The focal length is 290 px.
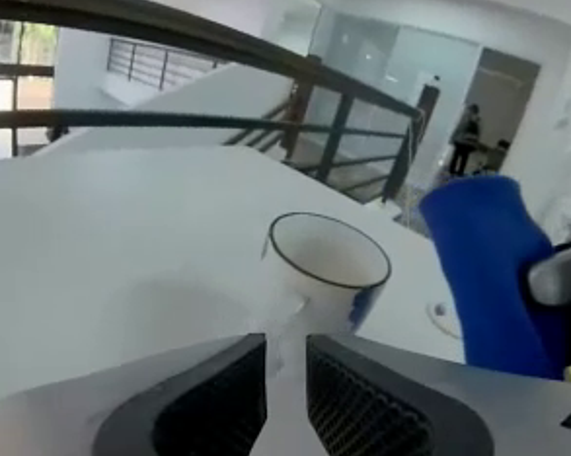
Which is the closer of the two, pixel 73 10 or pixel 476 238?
pixel 476 238

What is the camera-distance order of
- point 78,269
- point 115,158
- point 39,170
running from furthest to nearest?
point 115,158
point 39,170
point 78,269

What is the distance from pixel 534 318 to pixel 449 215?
7.2cm

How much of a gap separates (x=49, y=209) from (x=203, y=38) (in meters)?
0.511

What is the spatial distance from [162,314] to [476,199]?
0.787ft

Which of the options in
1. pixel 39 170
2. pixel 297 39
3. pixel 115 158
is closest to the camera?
pixel 39 170

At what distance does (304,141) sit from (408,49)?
2451 millimetres

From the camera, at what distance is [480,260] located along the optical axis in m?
0.135

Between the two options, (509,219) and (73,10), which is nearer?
(509,219)

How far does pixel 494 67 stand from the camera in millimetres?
3853

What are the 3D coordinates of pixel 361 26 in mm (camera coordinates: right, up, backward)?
(1382, 3601, -4491)

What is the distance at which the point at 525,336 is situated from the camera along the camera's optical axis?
0.400 feet

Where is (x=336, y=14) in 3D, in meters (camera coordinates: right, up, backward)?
(0.953, 3.948, -4.614)

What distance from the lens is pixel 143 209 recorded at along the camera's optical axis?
0.352 metres

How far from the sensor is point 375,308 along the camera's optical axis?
316mm

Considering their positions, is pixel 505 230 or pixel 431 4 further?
pixel 431 4

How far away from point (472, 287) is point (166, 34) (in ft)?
2.207

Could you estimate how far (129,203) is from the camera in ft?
1.154

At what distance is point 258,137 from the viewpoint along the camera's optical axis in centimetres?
311.7

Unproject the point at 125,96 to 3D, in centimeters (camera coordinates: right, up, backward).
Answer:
(-365.5, 292.0, -581.1)

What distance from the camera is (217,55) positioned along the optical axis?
0.653 metres

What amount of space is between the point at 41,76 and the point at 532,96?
949.7cm

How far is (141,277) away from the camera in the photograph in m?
0.259
